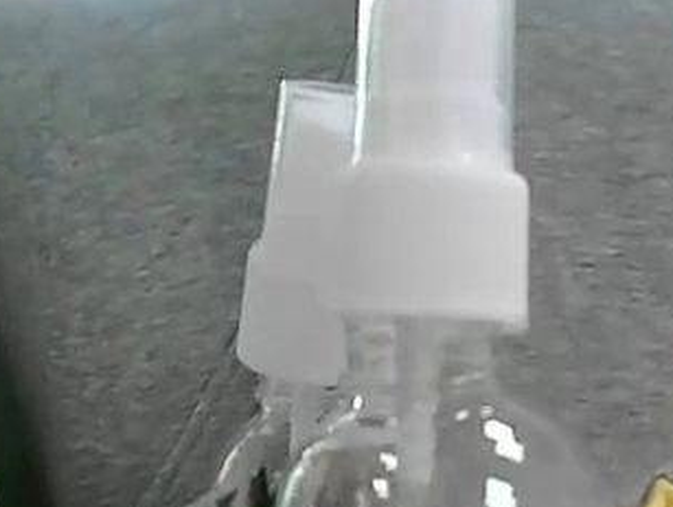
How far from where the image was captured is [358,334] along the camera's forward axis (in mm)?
107

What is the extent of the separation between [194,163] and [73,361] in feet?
0.26

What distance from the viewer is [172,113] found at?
0.31 meters

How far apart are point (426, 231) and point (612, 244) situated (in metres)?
0.22

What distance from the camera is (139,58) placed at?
0.30 metres

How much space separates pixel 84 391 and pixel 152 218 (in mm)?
66

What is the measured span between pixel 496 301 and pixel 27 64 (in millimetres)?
240

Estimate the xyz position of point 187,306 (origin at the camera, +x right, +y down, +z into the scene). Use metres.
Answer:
(-0.048, 0.017, 0.320)

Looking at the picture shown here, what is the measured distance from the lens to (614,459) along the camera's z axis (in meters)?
0.32

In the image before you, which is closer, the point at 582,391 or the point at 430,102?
the point at 430,102

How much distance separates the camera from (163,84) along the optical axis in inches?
12.00

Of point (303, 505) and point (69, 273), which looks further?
point (69, 273)

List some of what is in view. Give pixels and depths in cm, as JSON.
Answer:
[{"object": "spray-topped bottle", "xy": [441, 492], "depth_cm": 10.6}]

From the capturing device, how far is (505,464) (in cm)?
10.7

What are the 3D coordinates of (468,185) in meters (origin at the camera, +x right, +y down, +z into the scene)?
(0.014, -0.007, 0.105)

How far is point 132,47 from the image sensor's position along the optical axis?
0.30m

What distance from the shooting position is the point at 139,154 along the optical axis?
0.31 metres
